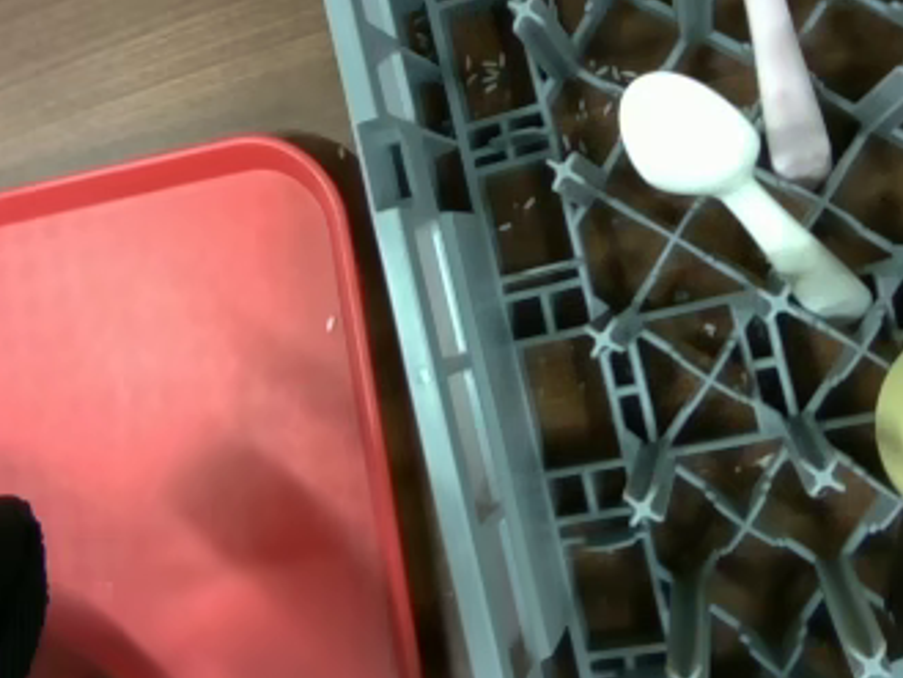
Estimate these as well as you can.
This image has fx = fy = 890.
Q: Which way should the spoon at 690,138 slide to reach the nearer side edge of the photo, left or right?
A: Right.
Q: Which side of centre, right or left, is the only one the spoon at 690,138 is absent from?
A: Left.
